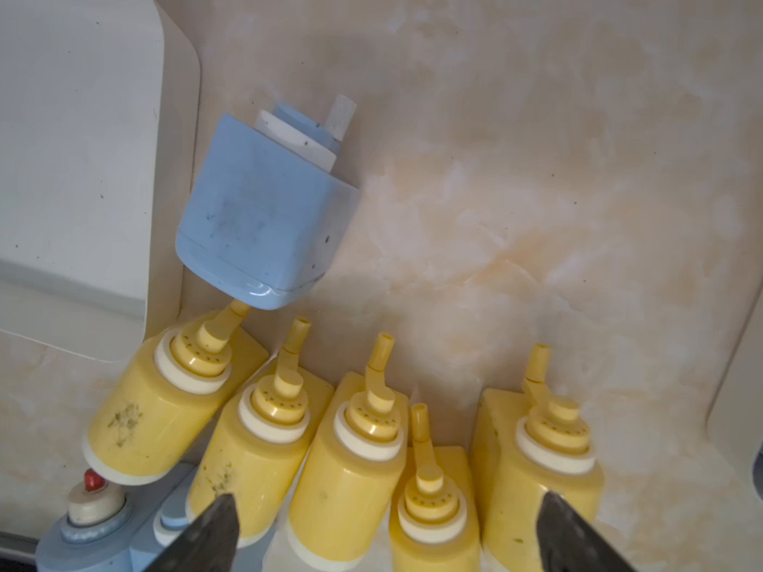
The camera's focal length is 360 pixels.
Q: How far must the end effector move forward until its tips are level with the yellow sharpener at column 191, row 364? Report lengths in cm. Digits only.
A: 8.0
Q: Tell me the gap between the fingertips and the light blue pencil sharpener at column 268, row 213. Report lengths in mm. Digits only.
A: 114
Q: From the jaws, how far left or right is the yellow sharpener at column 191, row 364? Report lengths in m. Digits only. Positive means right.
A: -0.094
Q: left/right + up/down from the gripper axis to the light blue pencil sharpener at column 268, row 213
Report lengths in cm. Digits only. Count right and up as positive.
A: [-5.0, 5.6]
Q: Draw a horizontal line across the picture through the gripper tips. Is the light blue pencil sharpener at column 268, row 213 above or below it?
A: above
